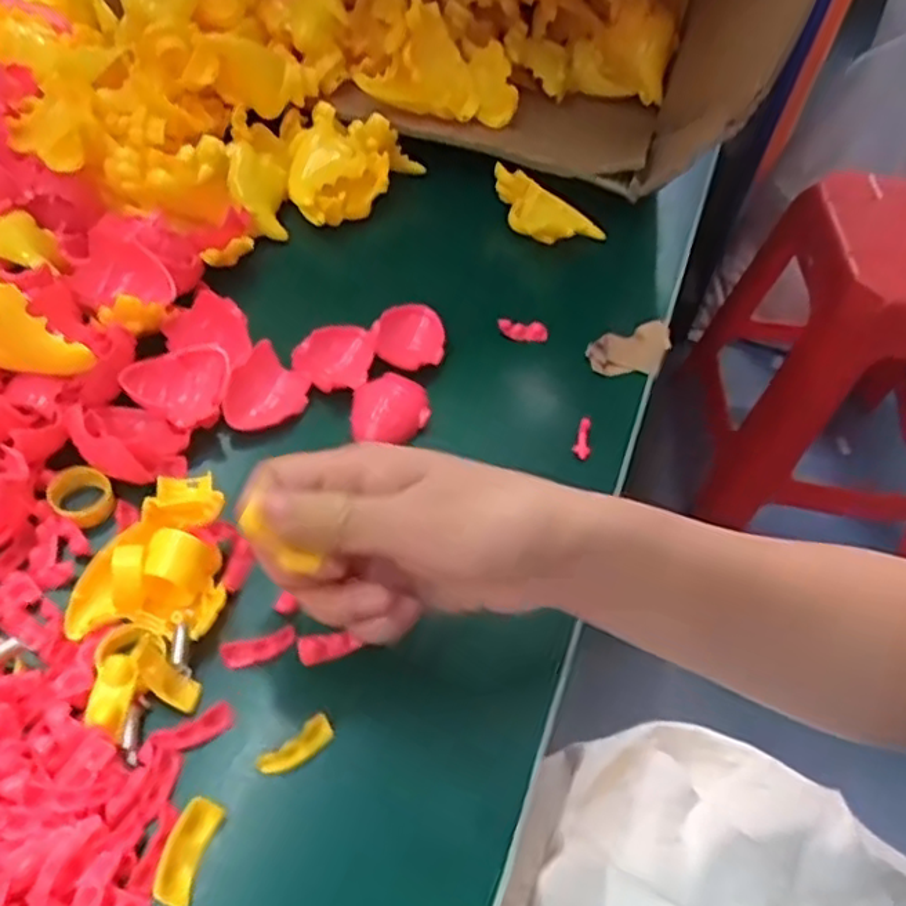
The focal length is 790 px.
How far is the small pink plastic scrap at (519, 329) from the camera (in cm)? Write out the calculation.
Edge pixels: (498, 328), (548, 332)
Real size ≈ 2.9 cm
Size in the image = √((548 - 498)² + (332 - 328)²) = 50 px
Depth = focal length · real size / size in the image = 790 · 2.9 / 50 = 45.8 cm
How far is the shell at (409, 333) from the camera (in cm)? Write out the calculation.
Edge pixels: (375, 337), (445, 337)
Real size ≈ 3.8 cm
Size in the image = 445 - 375 = 70 px
Depth = focal length · real size / size in the image = 790 · 3.8 / 70 = 42.9 cm
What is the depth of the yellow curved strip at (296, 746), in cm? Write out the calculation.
Edge pixels: (260, 773), (330, 721)
Real size ≈ 3.3 cm
Size in the image = √((330 - 260)² + (773 - 721)²) = 87 px
Depth = focal length · real size / size in the image = 790 · 3.3 / 87 = 30.0 cm
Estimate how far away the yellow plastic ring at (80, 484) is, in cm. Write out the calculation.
Edge pixels: (45, 498), (115, 498)
Real size ≈ 3.0 cm
Size in the image = 115 - 45 = 70 px
Depth = focal length · real size / size in the image = 790 · 3.0 / 70 = 33.9 cm
